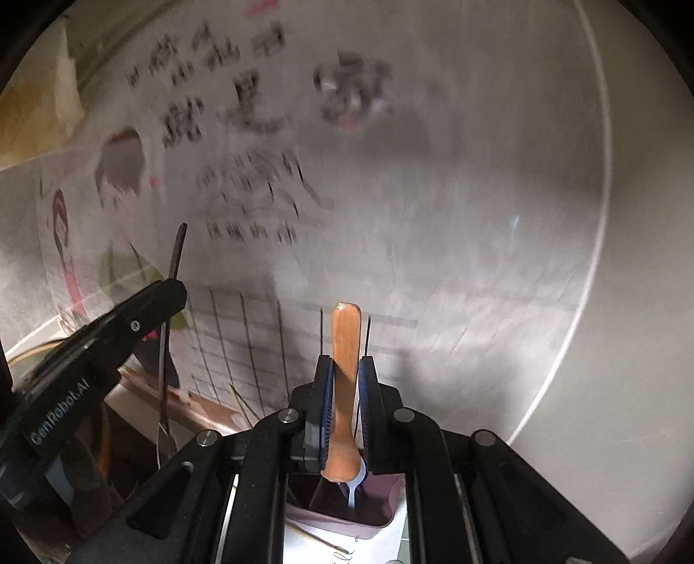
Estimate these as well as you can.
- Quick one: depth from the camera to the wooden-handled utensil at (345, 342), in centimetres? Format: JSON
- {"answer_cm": 11.1}
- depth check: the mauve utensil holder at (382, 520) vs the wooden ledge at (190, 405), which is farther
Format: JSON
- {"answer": "wooden ledge"}
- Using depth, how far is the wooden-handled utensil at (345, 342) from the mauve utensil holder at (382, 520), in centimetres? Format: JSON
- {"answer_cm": 26.7}
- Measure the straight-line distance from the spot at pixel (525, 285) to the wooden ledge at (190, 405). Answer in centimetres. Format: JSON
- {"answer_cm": 48.7}
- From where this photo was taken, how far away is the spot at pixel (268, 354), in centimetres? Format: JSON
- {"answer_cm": 26.1}
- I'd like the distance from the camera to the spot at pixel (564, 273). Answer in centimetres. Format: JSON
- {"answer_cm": 15.5}
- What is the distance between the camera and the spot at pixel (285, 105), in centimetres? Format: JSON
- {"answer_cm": 15.9}
